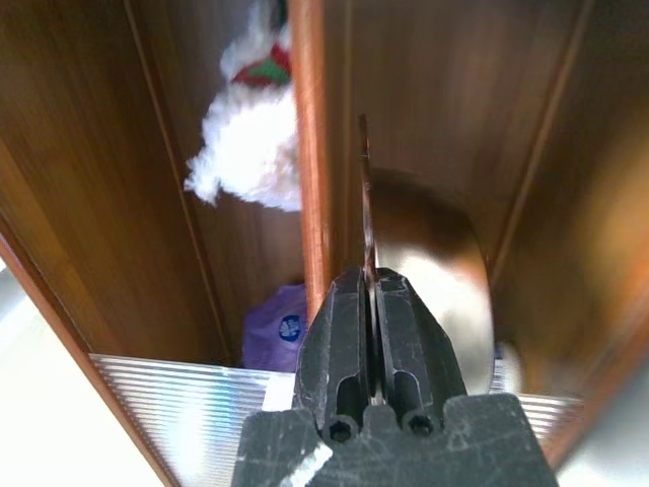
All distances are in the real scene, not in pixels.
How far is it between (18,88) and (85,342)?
19.3 centimetres

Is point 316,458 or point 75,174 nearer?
point 316,458

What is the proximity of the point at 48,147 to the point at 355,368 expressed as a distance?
0.30 metres

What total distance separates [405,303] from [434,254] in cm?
5.4

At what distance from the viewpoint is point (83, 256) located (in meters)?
0.32

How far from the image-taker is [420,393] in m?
0.07

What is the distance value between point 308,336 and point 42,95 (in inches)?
11.57

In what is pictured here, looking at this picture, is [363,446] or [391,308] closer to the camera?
[363,446]

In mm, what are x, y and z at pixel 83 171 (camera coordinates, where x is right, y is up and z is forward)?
(-191, 59, 319)

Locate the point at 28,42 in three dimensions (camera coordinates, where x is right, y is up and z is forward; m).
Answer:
(-0.193, 0.135, 0.261)

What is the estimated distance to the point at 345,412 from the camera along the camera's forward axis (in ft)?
0.23

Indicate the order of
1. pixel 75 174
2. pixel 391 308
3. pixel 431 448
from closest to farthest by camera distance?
pixel 431 448 → pixel 391 308 → pixel 75 174

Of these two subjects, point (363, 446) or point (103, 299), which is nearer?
point (363, 446)

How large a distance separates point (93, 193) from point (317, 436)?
13.37 inches

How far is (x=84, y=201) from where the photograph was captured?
12.60 inches

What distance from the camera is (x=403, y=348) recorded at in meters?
0.08

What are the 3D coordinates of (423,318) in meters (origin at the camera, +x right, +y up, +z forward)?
(0.022, -0.016, 0.085)

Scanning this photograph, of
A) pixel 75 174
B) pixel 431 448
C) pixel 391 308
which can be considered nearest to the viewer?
pixel 431 448

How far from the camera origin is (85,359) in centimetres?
32.7

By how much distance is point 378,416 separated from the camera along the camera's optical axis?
6.4 cm

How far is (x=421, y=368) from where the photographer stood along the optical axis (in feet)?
0.23

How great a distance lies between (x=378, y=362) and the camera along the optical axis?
0.08m

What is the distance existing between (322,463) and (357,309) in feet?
0.11
